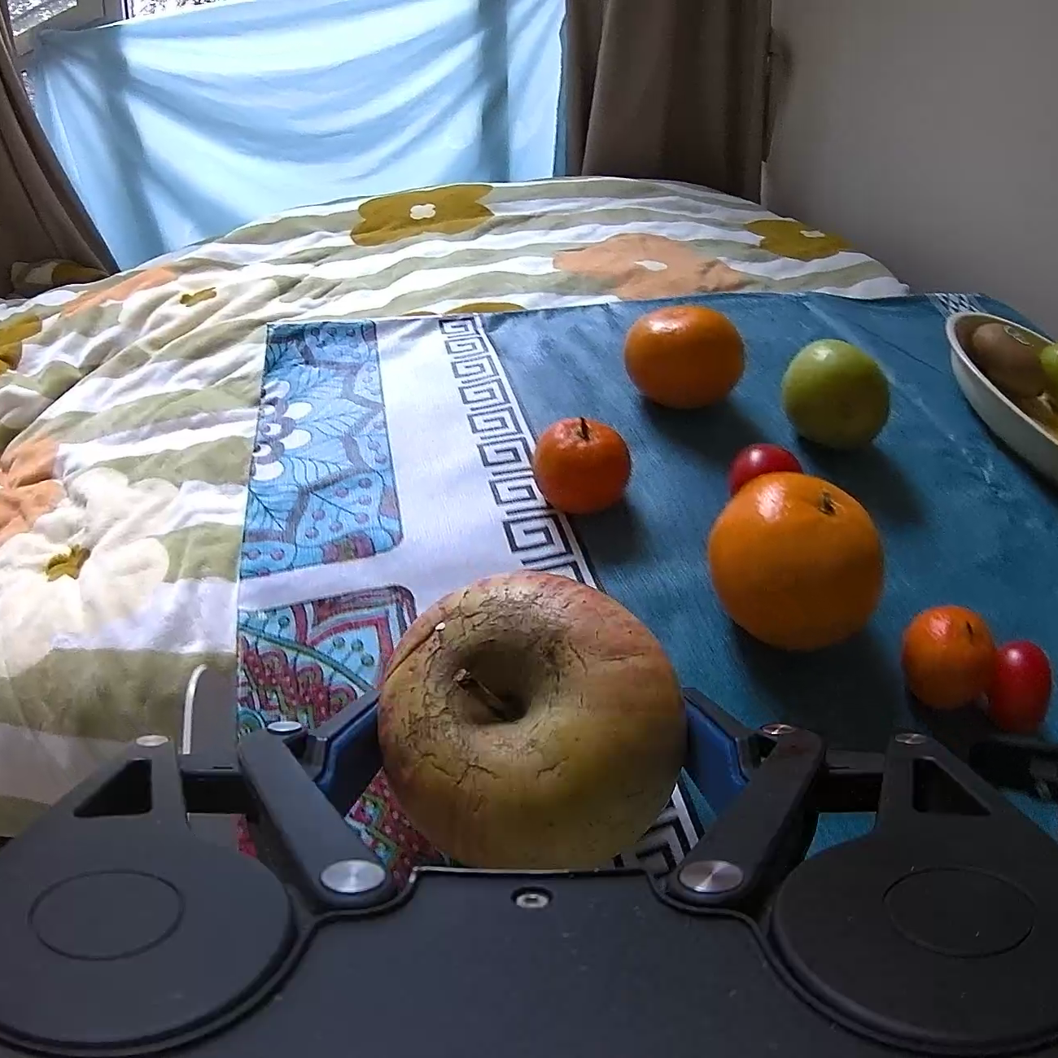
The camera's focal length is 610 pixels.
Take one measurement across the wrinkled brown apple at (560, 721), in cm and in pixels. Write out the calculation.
Physical span ~ 6.4 cm
Edges: (378, 721), (686, 721)
Apparent span = 686 - 378 = 308 px
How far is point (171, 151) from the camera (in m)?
1.011
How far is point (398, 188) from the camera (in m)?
1.300
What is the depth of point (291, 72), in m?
0.984
